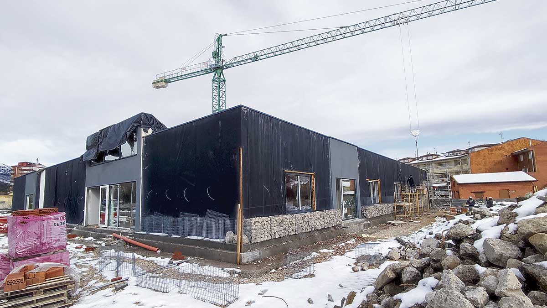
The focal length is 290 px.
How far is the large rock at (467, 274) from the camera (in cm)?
378.7
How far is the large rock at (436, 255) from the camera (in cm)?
456.6
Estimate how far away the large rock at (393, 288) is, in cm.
455.5
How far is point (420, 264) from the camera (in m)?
4.508
